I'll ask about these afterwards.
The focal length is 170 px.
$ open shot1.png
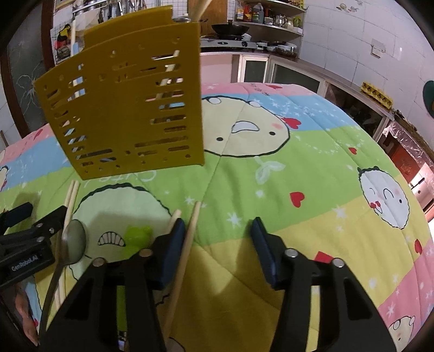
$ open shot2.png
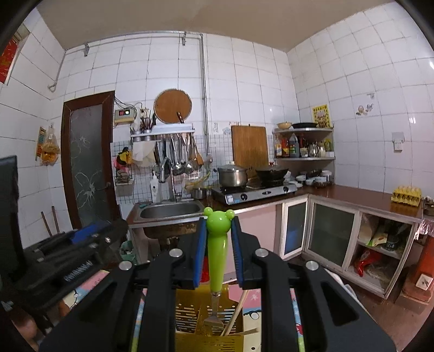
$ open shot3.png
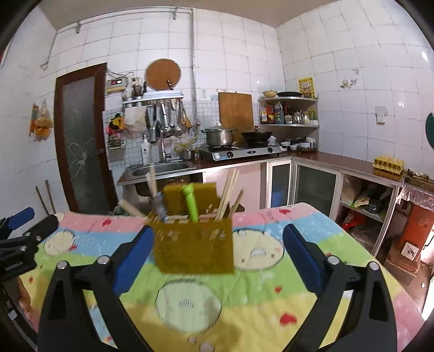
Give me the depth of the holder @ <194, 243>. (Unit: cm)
27.1 centimeters
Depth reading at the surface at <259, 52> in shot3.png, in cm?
173.9 centimeters
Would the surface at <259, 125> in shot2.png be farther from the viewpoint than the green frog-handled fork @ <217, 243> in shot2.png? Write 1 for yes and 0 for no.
1
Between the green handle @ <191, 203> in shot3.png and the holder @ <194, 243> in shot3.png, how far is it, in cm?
7.7 centimeters
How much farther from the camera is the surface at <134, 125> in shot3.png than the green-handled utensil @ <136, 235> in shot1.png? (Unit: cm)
117.7 centimeters
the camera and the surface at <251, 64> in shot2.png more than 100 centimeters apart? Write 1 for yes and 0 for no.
1
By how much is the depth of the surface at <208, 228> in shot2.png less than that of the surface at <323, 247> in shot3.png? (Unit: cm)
18.2 centimeters
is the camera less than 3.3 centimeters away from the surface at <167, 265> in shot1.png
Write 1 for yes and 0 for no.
0
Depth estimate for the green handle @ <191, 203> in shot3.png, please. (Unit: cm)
30.8 centimeters
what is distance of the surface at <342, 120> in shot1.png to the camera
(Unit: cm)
22.6 centimeters
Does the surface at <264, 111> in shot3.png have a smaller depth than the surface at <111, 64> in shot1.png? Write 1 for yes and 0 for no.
0
